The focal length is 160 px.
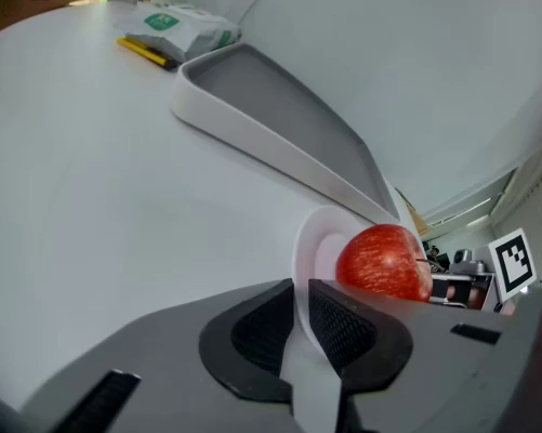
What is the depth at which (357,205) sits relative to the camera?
0.20 meters

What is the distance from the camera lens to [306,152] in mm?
200

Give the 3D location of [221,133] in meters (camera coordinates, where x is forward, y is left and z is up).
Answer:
(0.126, 0.043, 0.068)

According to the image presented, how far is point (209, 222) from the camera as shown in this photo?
3.97 inches

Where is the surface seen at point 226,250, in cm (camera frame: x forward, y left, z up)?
(10.0, 2.7, -2.1)

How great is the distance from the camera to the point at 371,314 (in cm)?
5.8

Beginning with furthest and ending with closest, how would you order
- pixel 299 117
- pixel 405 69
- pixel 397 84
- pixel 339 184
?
pixel 397 84
pixel 405 69
pixel 299 117
pixel 339 184

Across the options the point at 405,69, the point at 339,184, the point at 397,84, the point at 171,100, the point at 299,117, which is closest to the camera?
the point at 171,100

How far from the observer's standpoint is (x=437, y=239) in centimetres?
316.5

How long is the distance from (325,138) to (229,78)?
0.580 ft

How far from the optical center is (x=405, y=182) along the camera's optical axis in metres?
0.79

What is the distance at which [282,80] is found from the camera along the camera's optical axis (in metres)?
0.26

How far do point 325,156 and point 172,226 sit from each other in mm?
216

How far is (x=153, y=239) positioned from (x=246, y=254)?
5.5 cm

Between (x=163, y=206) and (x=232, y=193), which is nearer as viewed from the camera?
(x=163, y=206)

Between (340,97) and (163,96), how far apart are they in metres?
0.52

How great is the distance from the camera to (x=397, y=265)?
0.10 metres

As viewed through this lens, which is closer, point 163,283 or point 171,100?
point 163,283

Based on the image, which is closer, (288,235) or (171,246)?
(171,246)

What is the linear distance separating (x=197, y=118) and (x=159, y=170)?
0.176ft

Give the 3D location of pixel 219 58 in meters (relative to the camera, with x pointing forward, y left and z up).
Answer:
(0.151, 0.073, 0.193)

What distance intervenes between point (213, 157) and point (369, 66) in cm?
54.1

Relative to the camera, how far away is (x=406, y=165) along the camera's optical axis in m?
0.66
